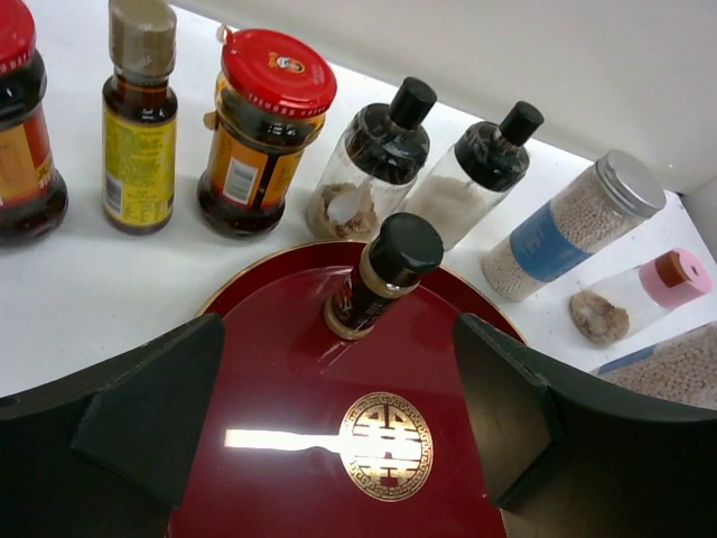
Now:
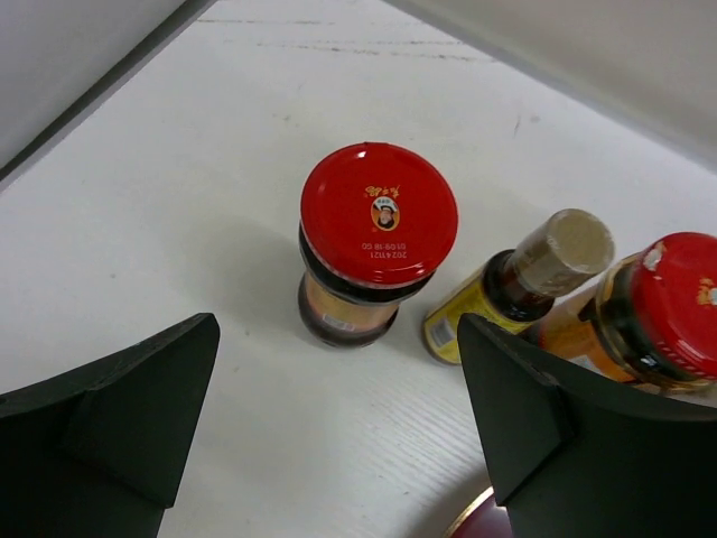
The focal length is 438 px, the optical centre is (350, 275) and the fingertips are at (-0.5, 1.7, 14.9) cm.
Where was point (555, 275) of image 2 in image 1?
[136, 45]
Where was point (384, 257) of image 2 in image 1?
out of view
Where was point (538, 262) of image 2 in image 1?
[125, 43]
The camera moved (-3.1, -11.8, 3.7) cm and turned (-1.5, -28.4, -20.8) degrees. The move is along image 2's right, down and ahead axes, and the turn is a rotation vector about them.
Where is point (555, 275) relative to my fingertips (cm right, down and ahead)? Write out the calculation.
Same point in image 1: (136, 45)
Lens distortion: small
Without the rotation = (136, 45) rotated by (1.5, 28.4, 20.8) degrees = (453, 25)
Parallax in y = 25 − 275 = -250 px
Pixels from centre = 25 − 275 = -250 px
Depth = (focal length × move down − pixels from centre × move ahead) / parallax = (438 × (-11.8) − (-250) × 3.7) / (-250) = (-5168.4 − (-925)) / (-250) = -4243.4 / (-250) = 17.0 cm
Right of the camera = (x − centre x) × depth / focal length = (555 − 350) × 17.0 / 438 = 8.0 cm
Down from the camera = (y − centre y) × depth / focal length = (275 − 275) × 17.0 / 438 = 0.0 cm
From the fingertips = (right, down, depth) − fingertips = (8.0, 0.0, 17.0) − (-0.5, 1.7, 14.9) = (8.5, -1.7, 2.1) cm
Between the fingers? no
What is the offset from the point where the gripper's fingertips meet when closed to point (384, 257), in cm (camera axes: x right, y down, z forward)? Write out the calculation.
Same point in image 1: out of view, so can't triangulate
Depth ≈ 17.1 cm
Right of the camera = (x − centre x) × depth / focal length = (384 − 350) × 17.1 / 438 = 1.3 cm
Down from the camera = (y − centre y) × depth / focal length = (257 − 275) × 17.1 / 438 = -0.7 cm
From the fingertips = (right, down, depth) − fingertips = (1.3, -0.7, 17.1) − (-0.5, 1.7, 14.9) = (1.8, -2.4, 2.2) cm
Between the fingers? no
